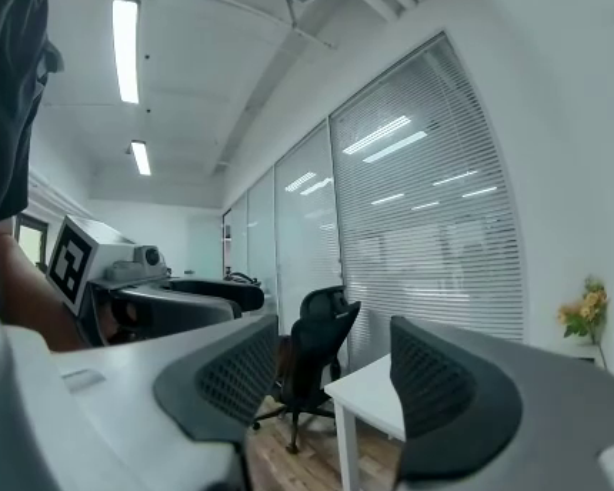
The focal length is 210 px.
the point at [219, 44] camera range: 181.8 centimetres
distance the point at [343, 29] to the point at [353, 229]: 190.7 centimetres
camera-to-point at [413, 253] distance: 111.6 centimetres
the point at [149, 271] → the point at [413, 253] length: 118.1 centimetres
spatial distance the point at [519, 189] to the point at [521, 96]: 41.1 centimetres
